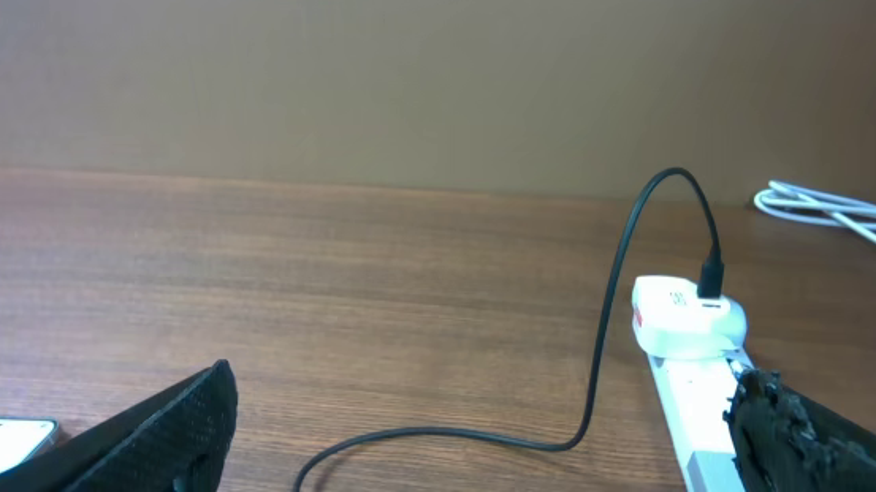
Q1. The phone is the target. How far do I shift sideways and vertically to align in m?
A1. left 0.266, down 0.168

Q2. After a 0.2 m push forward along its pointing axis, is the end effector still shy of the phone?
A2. No.

